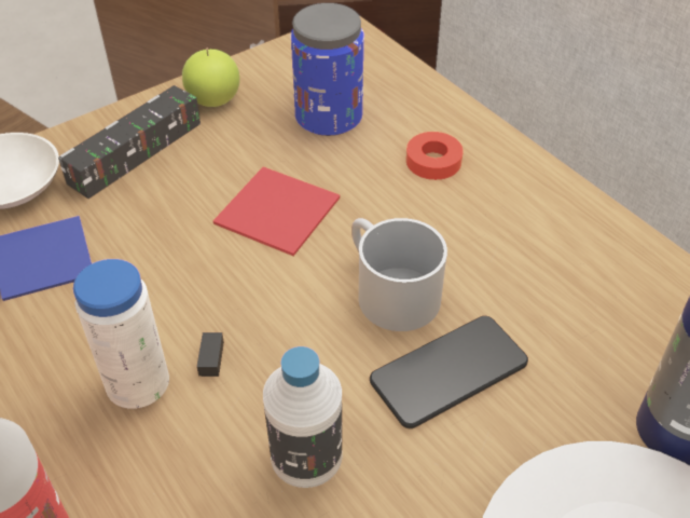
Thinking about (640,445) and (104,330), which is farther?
(640,445)

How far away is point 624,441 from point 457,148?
0.408 m

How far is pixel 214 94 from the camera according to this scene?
1080 mm

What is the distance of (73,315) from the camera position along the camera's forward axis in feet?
2.891

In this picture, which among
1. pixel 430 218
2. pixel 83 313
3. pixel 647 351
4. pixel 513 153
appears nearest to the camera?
pixel 83 313

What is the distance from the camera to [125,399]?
0.787 meters

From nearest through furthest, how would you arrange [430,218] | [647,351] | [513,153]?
[647,351], [430,218], [513,153]

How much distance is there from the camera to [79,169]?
970 millimetres

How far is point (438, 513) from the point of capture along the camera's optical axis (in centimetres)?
73.2

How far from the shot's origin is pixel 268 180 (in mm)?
1013

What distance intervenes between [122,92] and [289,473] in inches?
52.62

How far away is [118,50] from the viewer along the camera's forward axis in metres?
1.787

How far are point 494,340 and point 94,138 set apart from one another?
0.519 meters

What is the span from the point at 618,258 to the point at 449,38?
2.094 ft

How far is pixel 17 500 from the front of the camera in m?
0.601

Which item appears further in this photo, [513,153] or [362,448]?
[513,153]

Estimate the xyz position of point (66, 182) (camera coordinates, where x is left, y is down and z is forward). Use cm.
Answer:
(32.9, -9.0, 101.4)

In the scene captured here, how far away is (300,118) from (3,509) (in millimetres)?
619

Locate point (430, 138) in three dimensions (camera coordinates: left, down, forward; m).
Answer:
(-0.104, -0.146, 1.044)

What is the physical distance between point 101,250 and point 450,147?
1.386 feet

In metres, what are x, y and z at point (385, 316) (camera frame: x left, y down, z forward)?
(-0.040, 0.057, 0.854)

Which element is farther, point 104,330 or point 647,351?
point 647,351

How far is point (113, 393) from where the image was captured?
78.5 cm
